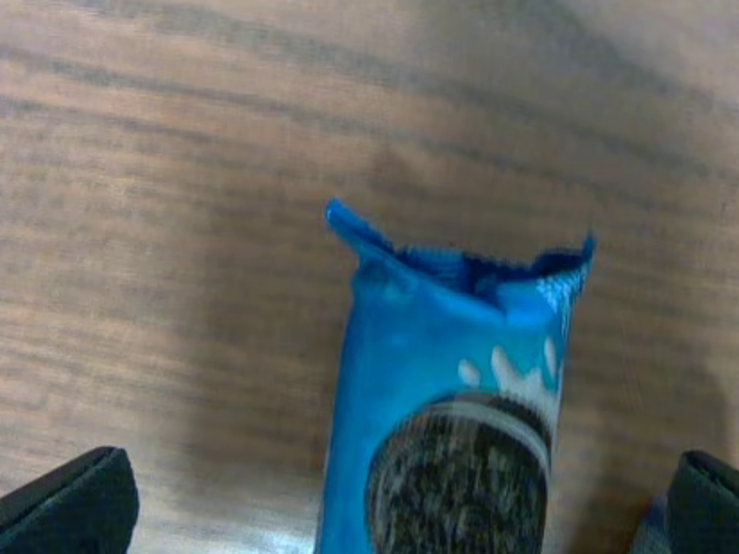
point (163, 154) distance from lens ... 150mm
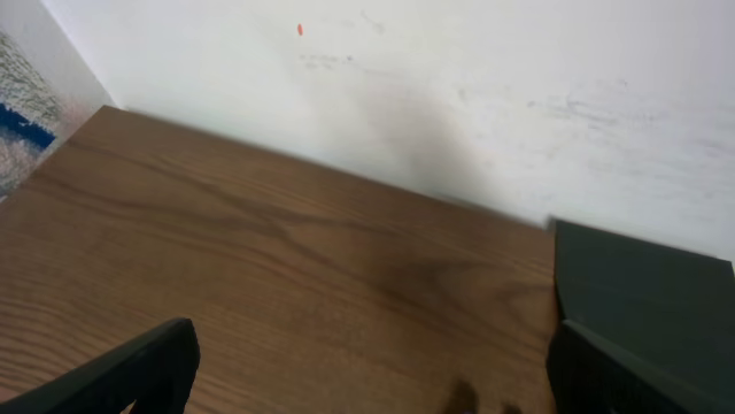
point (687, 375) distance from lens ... 355mm
